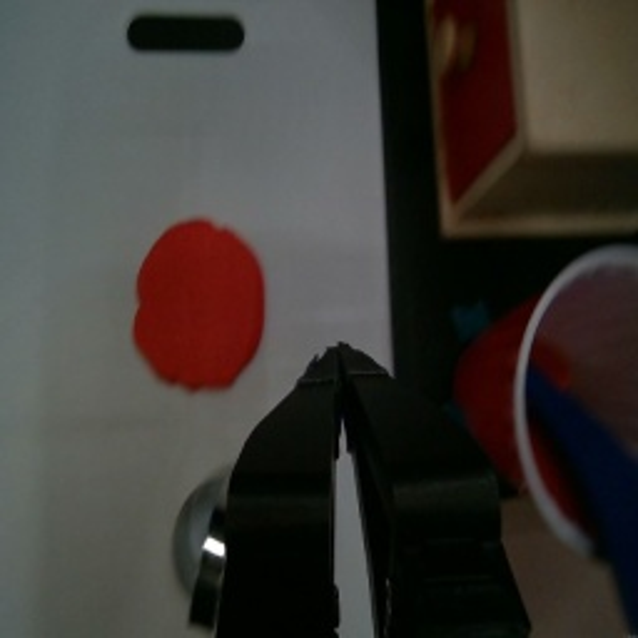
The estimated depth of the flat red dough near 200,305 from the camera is two hundred forty-seven millimetres.
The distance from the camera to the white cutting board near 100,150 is two hundred fifty-eight millimetres.
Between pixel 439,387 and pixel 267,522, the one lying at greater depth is pixel 439,387.
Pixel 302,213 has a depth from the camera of two hundred sixty-five millimetres.
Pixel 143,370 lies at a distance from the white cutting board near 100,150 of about one hundred fourteen millimetres.
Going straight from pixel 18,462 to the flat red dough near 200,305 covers one hundred thirty-two millimetres.
